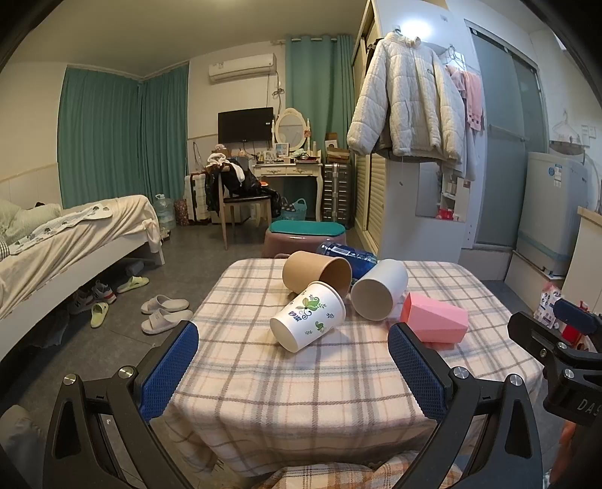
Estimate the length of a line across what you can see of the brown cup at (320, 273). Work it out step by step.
Physical size ≈ 11.6 cm
Endpoints: (282, 270), (351, 276)
Size in pixels = √((351 - 282)² + (276 - 270)²) = 69 px
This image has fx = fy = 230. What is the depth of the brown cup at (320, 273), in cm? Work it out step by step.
Distance = focal length · physical size / size in pixels = 230 · 11.6 / 69 = 38.7 cm
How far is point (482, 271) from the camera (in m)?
1.317
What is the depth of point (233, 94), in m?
2.382
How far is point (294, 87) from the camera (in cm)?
226.2
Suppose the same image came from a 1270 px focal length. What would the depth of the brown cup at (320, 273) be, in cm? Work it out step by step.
Distance = focal length · physical size / size in pixels = 1270 · 11.6 / 69 = 213.5 cm
